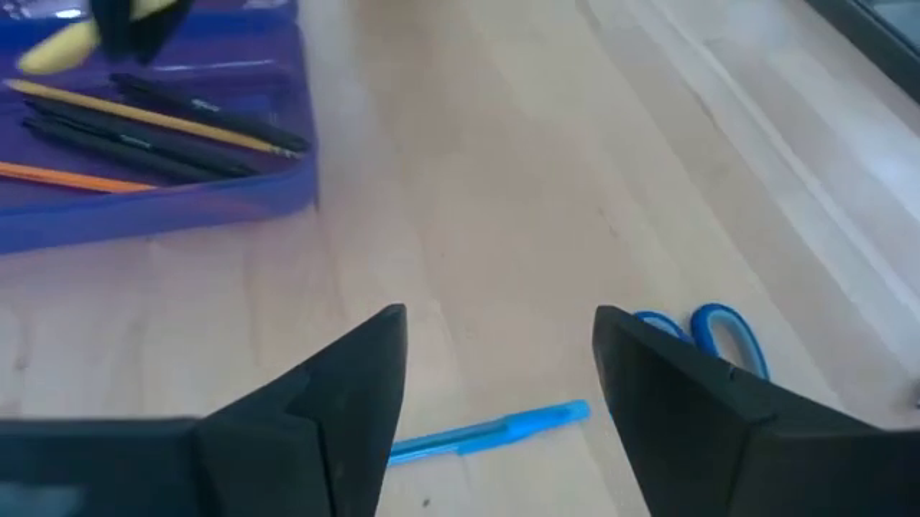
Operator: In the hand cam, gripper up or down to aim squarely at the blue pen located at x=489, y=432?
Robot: down
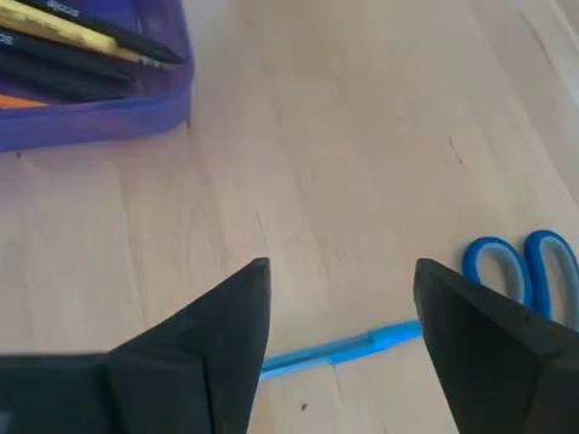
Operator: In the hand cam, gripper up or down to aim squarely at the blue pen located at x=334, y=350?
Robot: down
